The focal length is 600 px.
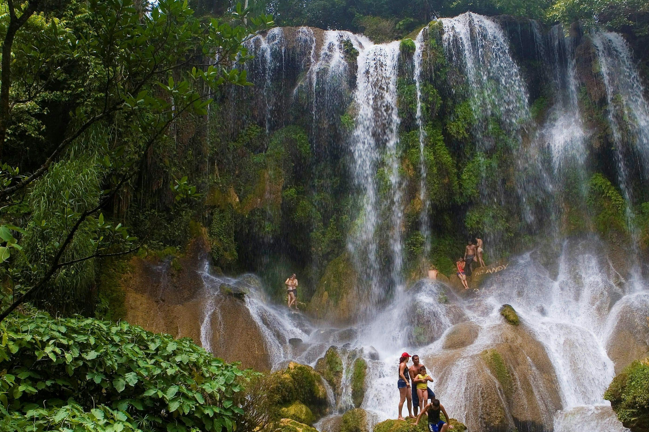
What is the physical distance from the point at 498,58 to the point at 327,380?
13.0 metres

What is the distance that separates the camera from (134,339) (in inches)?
223

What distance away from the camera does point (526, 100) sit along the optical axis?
2104cm

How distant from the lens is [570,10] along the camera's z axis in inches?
796

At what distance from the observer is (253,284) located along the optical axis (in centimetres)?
1893

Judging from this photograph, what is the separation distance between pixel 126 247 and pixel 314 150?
1738 centimetres

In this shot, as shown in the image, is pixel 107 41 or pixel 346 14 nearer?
pixel 107 41

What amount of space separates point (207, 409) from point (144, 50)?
11.0ft

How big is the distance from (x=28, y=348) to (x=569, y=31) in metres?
21.0

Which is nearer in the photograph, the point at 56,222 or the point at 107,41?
the point at 107,41

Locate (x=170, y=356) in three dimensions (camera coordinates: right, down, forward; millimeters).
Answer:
(-1468, 1341, 5647)

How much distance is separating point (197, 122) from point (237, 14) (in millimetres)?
16218

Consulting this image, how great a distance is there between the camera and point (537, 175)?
64.5 ft

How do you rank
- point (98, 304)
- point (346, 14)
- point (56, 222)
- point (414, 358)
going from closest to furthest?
point (56, 222)
point (414, 358)
point (98, 304)
point (346, 14)

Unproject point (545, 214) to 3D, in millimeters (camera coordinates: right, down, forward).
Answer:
(6977, -27, 19236)

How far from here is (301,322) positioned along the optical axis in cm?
1774

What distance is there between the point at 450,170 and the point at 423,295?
4.58 metres

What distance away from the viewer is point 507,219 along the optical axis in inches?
766

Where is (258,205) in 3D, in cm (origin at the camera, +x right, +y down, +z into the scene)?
(-215, -33, 1974)

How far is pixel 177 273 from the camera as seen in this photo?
17.0 meters

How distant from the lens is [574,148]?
1960cm

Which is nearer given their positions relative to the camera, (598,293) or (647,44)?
(598,293)

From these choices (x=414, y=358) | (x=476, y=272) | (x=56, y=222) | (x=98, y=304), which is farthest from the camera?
(x=476, y=272)
